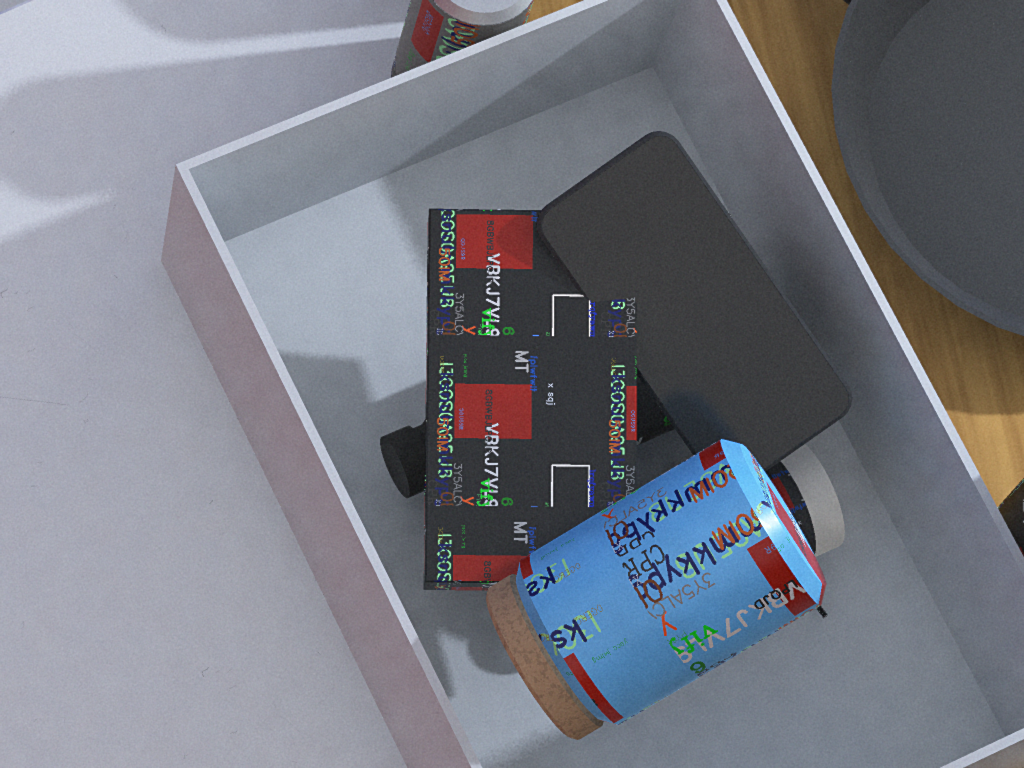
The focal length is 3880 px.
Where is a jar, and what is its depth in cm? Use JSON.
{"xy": [656, 590], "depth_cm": 158.7}
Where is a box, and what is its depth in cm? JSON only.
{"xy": [517, 398], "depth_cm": 167.8}
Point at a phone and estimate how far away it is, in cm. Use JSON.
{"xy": [695, 303], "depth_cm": 168.8}
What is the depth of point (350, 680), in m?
1.74
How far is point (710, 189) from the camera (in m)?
1.68
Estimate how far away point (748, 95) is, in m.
1.75
